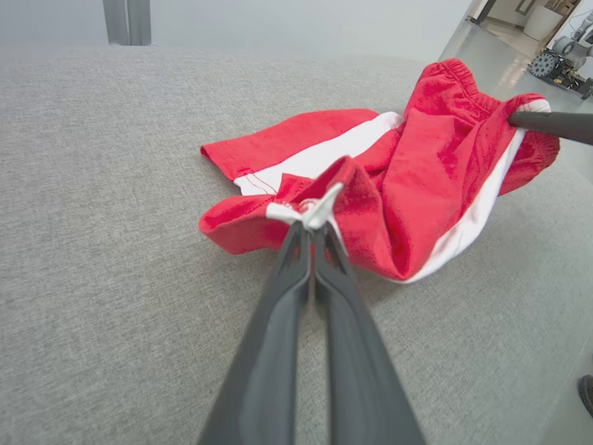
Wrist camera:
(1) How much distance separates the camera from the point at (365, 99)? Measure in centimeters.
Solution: 35.9 cm
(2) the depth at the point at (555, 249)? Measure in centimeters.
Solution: 29.8 cm
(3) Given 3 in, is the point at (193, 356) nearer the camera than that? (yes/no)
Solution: No
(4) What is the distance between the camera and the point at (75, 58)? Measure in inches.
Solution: 10.4 in
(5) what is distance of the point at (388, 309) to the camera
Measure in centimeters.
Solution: 18.8 cm
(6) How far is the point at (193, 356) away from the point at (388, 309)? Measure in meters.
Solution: 0.116 m
